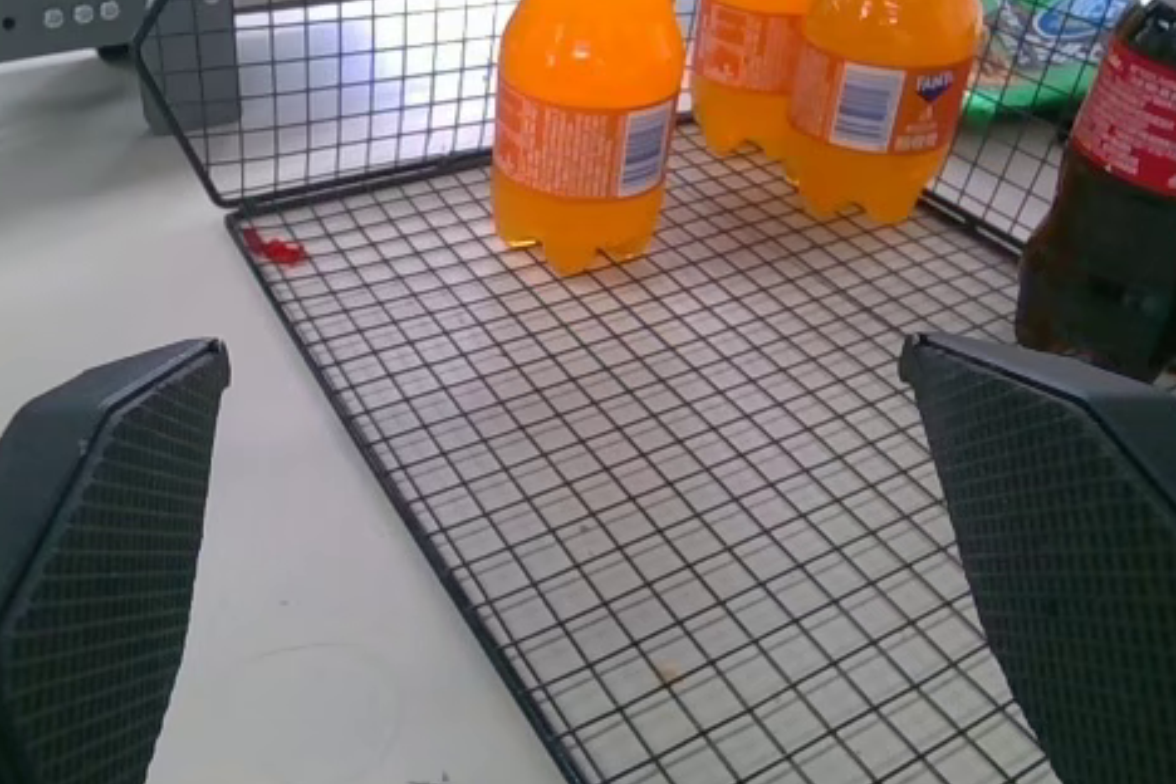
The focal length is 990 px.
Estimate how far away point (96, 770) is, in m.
0.068
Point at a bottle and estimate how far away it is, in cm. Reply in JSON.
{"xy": [594, 51], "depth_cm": 31.8}
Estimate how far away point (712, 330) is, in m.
0.349
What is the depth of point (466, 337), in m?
0.345
